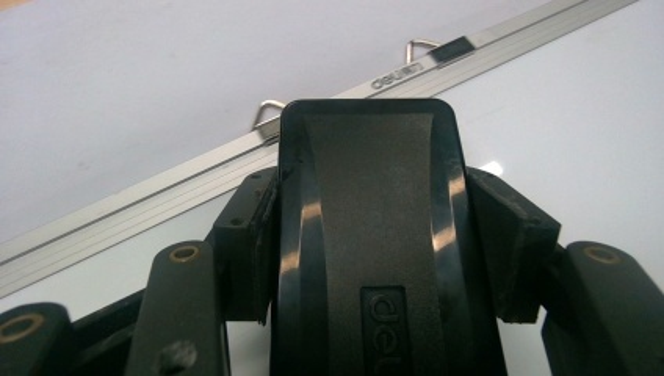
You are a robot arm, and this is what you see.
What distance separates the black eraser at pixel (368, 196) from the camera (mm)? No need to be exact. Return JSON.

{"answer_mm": 77}

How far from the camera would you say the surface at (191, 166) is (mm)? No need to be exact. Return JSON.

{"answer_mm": 115}

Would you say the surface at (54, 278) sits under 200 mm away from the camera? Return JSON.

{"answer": true}

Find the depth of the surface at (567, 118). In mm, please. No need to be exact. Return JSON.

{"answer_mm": 124}

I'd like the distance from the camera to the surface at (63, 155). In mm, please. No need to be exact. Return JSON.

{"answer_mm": 133}

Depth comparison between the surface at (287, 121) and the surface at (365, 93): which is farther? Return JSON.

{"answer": "surface at (365, 93)"}

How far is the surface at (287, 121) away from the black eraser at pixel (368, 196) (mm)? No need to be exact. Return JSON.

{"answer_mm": 29}

